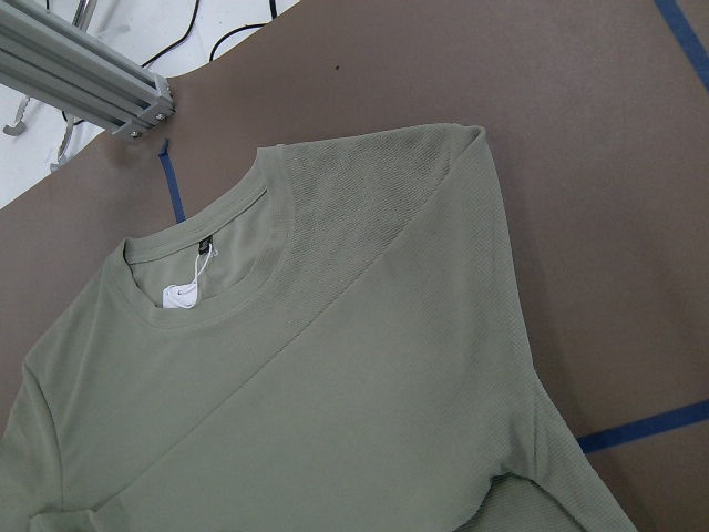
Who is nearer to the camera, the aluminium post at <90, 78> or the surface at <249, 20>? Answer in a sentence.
In this photo, of the aluminium post at <90, 78> and the surface at <249, 20>, the one closer to the camera is the aluminium post at <90, 78>.
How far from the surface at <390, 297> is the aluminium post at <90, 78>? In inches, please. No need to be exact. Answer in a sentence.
The distance from the aluminium post at <90, 78> to the surface at <390, 297> is 12 inches.
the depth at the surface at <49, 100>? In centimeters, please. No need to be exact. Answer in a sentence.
The distance between the lens and the surface at <49, 100> is 41 centimeters.
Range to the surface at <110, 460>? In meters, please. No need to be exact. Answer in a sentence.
The z-distance from the camera to the surface at <110, 460> is 0.46 meters.
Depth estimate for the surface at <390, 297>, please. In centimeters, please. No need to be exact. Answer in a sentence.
From where the picture was taken, the surface at <390, 297> is about 37 centimeters away.
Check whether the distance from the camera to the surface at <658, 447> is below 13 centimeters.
no
